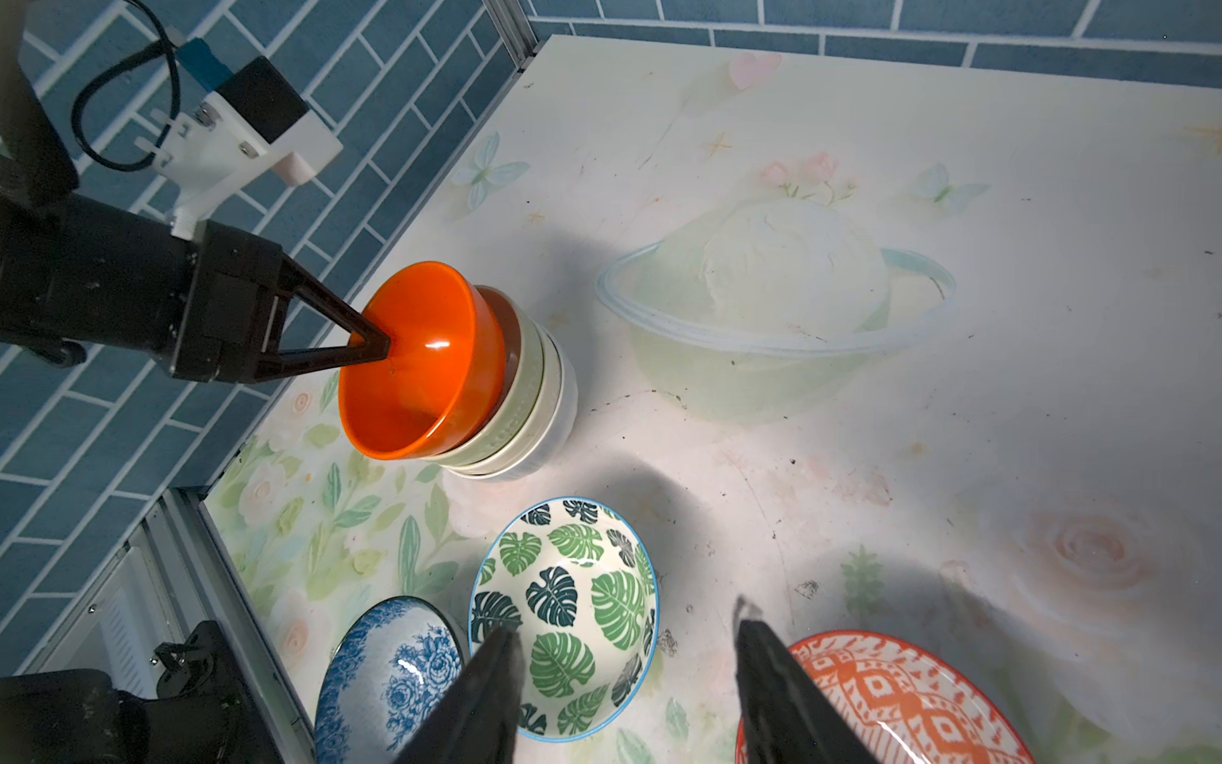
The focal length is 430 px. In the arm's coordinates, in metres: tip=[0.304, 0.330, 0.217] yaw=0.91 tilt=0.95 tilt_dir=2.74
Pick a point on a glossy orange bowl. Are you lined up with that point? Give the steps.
Glossy orange bowl: pixel (409, 364)
Going straight down, the gripper lands at: (729, 623)
Error right in the picture ≈ -0.191 m
Error up in the picture ≈ 0.150 m
Picture right, in the arm's axes = (cos(yaw), sin(yaw)) = (cos(0.91), sin(0.91)) = (0.614, 0.790)
Picture up, in the arm's axes = (-sin(yaw), cos(yaw)) = (-0.790, 0.614)
Move = error right · picture right + error up · picture up = -0.191 · (0.614, 0.790) + 0.150 · (-0.790, 0.614) = (-0.236, -0.059) m
Goal = tip + move = (0.304, 0.330) + (-0.236, -0.059) = (0.068, 0.271) m
Length of the move = √((-0.236)² + (-0.059)²) = 0.243 m
Lined up (within 0.02 m)? 0.243 ≥ 0.02, so no
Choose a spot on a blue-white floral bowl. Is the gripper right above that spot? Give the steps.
Blue-white floral bowl: pixel (389, 675)
Going straight down, the gripper lands at: (729, 623)
Error right in the picture ≈ -0.242 m
Error up in the picture ≈ -0.035 m
Picture right, in the arm's axes = (cos(yaw), sin(yaw)) = (cos(0.91), sin(0.91)) = (0.614, 0.790)
Picture up, in the arm's axes = (-sin(yaw), cos(yaw)) = (-0.790, 0.614)
Move = error right · picture right + error up · picture up = -0.242 · (0.614, 0.790) + (-0.035) · (-0.790, 0.614) = (-0.121, -0.213) m
Goal = tip + move = (0.304, 0.330) + (-0.121, -0.213) = (0.183, 0.117) m
Length of the move = √((-0.121)² + (-0.213)²) = 0.245 m
Lined up (within 0.02 m)? 0.245 ≥ 0.02, so no
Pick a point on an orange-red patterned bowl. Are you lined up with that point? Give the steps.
Orange-red patterned bowl: pixel (912, 694)
Going straight down, the gripper lands at: (729, 623)
Error right in the picture ≈ 0.088 m
Error up in the picture ≈ -0.028 m
Picture right, in the arm's axes = (cos(yaw), sin(yaw)) = (cos(0.91), sin(0.91)) = (0.614, 0.790)
Picture up, in the arm's axes = (-sin(yaw), cos(yaw)) = (-0.790, 0.614)
Move = error right · picture right + error up · picture up = 0.088 · (0.614, 0.790) + (-0.028) · (-0.790, 0.614) = (0.076, 0.052) m
Goal = tip + move = (0.304, 0.330) + (0.076, 0.052) = (0.380, 0.382) m
Length of the move = √(0.076² + 0.052²) = 0.092 m
Lined up (within 0.02 m)? 0.092 ≥ 0.02, so no
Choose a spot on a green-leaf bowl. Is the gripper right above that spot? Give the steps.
Green-leaf bowl: pixel (569, 608)
Going straight down, the gripper lands at: (729, 623)
Error right in the picture ≈ -0.105 m
Error up in the picture ≈ 0.007 m
Picture right, in the arm's axes = (cos(yaw), sin(yaw)) = (cos(0.91), sin(0.91)) = (0.614, 0.790)
Picture up, in the arm's axes = (-sin(yaw), cos(yaw)) = (-0.790, 0.614)
Move = error right · picture right + error up · picture up = -0.105 · (0.614, 0.790) + 0.007 · (-0.790, 0.614) = (-0.070, -0.079) m
Goal = tip + move = (0.304, 0.330) + (-0.070, -0.079) = (0.234, 0.251) m
Length of the move = √((-0.070)² + (-0.079)²) = 0.106 m
Lined up (within 0.02 m)? 0.106 ≥ 0.02, so no
